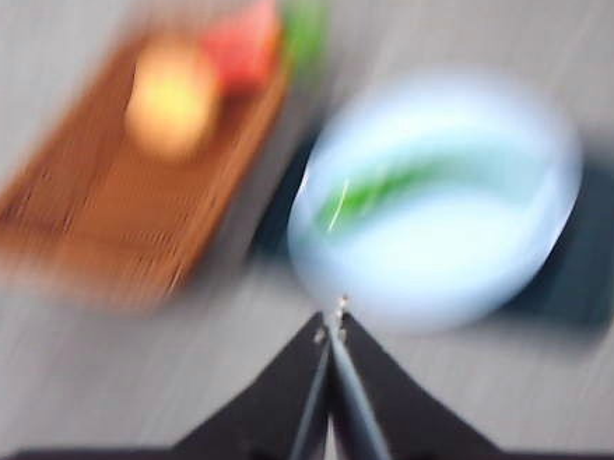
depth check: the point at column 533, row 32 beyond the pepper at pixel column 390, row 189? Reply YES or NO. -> YES.
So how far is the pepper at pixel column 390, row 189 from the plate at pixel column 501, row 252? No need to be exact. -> 10 cm.
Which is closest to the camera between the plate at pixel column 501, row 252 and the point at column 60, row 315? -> The plate at pixel column 501, row 252.
